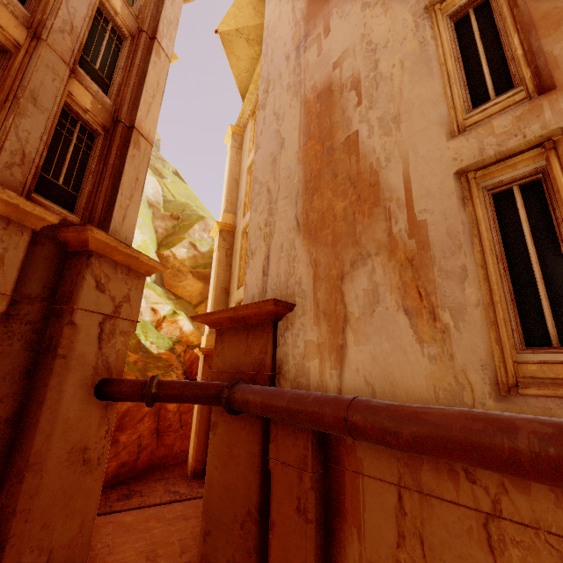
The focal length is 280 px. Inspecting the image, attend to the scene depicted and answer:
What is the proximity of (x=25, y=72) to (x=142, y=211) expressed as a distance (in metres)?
16.7

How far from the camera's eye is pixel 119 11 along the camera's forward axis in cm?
859

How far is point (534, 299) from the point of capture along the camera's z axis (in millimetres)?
3699

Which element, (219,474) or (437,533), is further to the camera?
(219,474)

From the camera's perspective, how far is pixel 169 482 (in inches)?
462

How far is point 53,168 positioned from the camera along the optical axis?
6.74m

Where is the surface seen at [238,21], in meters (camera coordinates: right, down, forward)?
(-1.97, -11.98, 12.97)

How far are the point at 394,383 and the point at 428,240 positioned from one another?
2.28 meters

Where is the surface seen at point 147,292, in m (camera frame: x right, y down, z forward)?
(-8.09, 0.66, 16.98)

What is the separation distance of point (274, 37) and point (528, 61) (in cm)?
890

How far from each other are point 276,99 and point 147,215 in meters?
17.3

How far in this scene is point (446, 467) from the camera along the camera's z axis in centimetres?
352

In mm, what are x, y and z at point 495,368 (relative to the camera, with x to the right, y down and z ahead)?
(2677, 1083, 3518)

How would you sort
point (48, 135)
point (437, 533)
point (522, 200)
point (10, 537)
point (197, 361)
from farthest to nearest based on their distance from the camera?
point (197, 361) > point (48, 135) > point (10, 537) > point (522, 200) > point (437, 533)

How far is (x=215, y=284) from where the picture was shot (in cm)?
1482

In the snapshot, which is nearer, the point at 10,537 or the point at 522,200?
the point at 522,200

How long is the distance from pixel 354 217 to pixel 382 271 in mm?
1337

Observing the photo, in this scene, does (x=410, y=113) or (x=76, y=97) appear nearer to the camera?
(x=410, y=113)

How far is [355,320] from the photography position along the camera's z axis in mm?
5008

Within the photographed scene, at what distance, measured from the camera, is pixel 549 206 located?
3773 millimetres

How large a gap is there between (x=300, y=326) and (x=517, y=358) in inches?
138

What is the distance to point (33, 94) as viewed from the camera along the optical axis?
601 centimetres

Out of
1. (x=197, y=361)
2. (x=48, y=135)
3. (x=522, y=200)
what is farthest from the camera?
(x=197, y=361)
